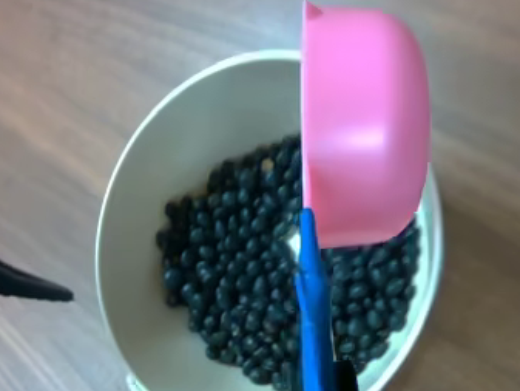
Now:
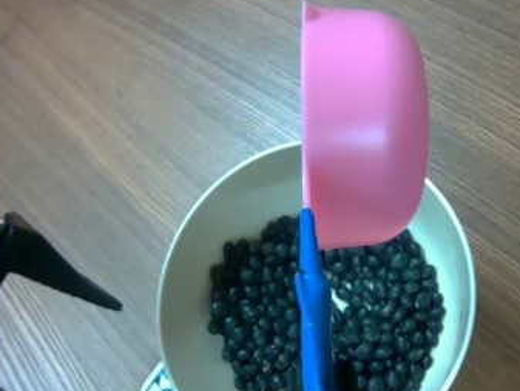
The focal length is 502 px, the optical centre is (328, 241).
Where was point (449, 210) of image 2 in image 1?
hidden
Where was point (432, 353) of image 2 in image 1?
[414, 281]
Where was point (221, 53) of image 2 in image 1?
out of view
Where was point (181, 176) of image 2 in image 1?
[125, 143]
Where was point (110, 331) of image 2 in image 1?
[88, 321]
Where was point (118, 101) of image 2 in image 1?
[45, 75]
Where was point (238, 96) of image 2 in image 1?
[166, 40]
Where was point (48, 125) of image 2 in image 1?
out of view
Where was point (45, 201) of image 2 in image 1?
out of view
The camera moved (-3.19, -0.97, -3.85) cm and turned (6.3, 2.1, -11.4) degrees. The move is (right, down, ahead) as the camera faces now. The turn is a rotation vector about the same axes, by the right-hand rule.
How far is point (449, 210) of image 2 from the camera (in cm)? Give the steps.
Match in image 1: hidden, so can't triangulate
Estimated depth ≈ 23.7 cm
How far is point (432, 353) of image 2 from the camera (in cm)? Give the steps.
Match in image 1: (414, 281)
Lens distortion: small
With the camera's turn undone = (414, 281) rotated by (-6.3, -2.1, 11.4) degrees = (381, 351)
Shift in x = 381 − 432 = -51 px
Pixels from centre = 381 − 328 = 53 px
Depth = (focal length × move right − pixels from centre × move ahead) ÷ shift = (502 × (-3.19) − 53 × (-3.85)) ÷ (-51) = (-1601.38 − (-204.05)) ÷ (-51) = -1397.33 ÷ (-51) = 27.4 cm
